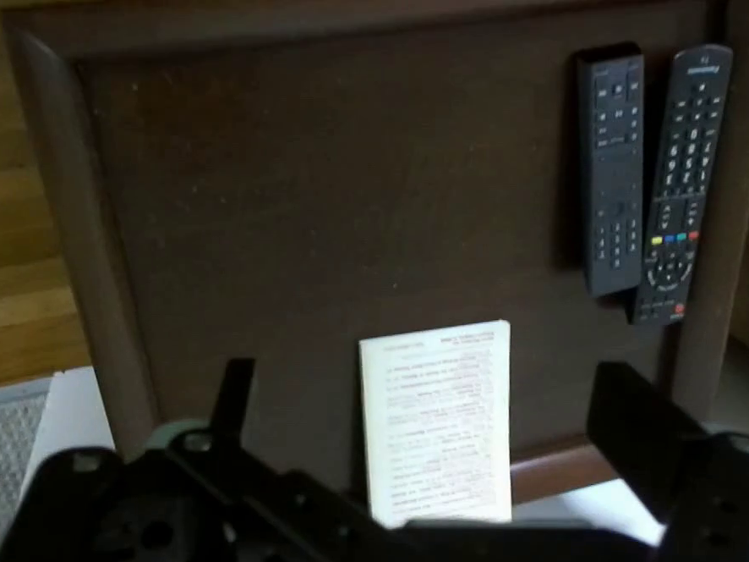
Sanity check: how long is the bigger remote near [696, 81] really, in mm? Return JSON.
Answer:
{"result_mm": 207}
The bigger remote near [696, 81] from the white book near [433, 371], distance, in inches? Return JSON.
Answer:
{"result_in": 10.8}
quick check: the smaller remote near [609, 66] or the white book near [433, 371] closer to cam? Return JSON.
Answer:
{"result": "smaller remote"}
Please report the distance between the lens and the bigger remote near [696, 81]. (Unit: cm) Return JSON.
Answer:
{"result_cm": 42.9}
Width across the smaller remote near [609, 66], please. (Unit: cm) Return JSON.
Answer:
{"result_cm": 4.5}
